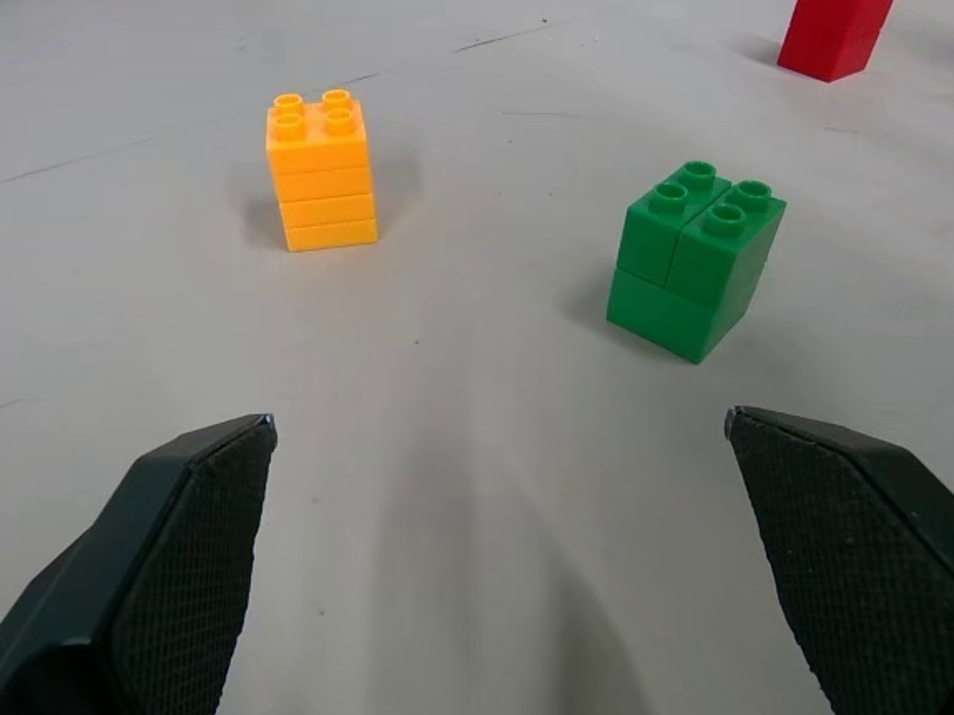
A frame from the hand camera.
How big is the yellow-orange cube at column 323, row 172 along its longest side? approximately 2.0 inches
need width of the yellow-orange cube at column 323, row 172 approximately 1.3 inches
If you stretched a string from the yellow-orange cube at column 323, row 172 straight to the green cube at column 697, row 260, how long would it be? approximately 4.8 inches
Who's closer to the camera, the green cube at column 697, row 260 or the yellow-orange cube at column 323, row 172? the green cube
